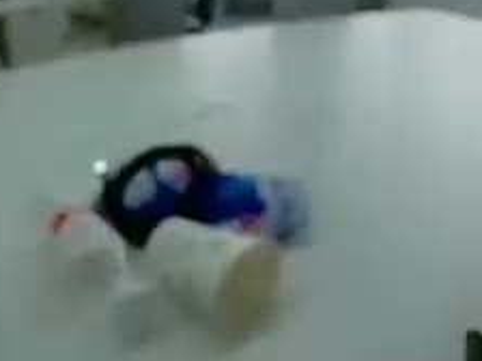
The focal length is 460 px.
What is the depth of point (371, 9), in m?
2.796
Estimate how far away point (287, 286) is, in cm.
34.9
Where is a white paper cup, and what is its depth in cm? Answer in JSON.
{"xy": [220, 271], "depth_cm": 28.8}
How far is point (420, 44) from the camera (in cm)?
122.4
